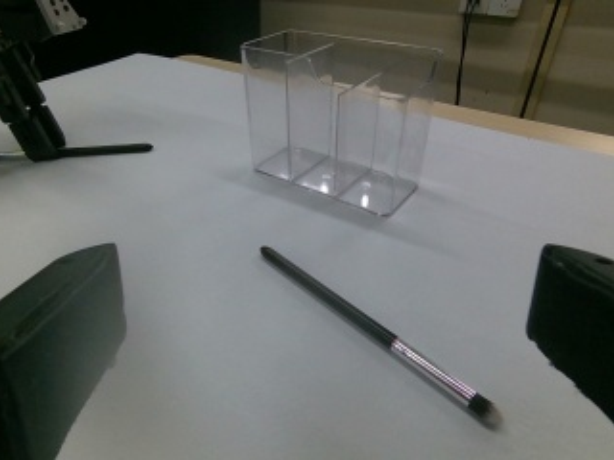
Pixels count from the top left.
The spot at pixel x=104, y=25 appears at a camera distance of 0.91m.
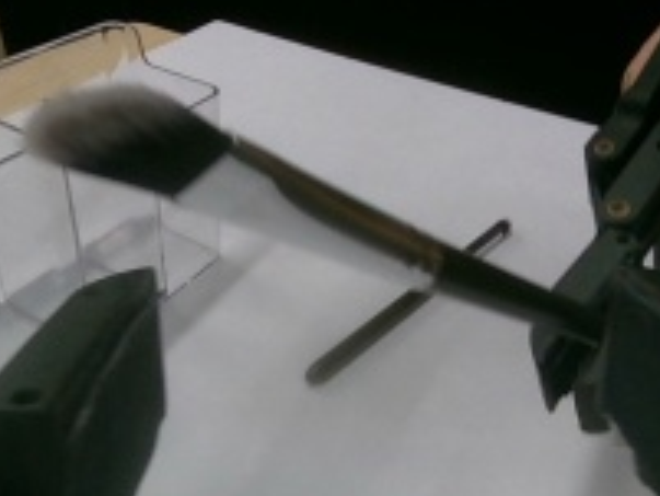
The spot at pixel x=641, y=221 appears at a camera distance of 0.18m.
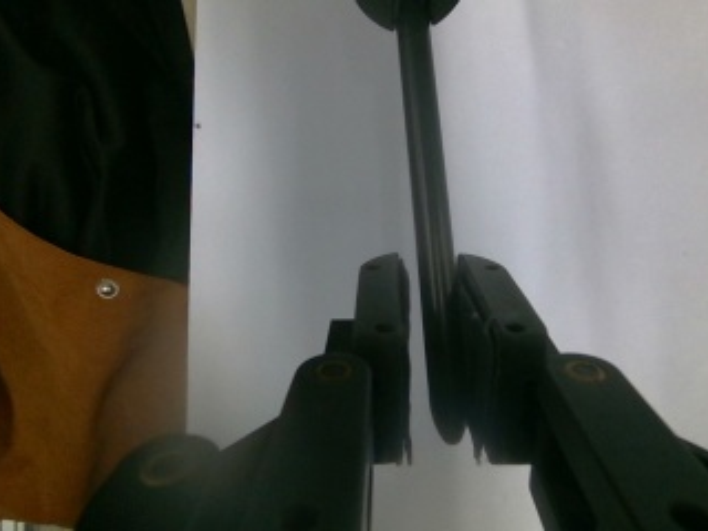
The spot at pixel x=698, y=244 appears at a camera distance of 0.15m.
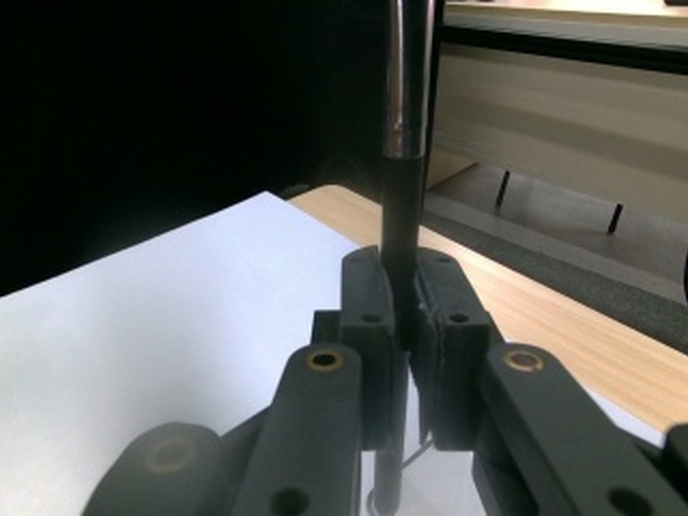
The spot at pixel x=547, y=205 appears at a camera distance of 1.80m.
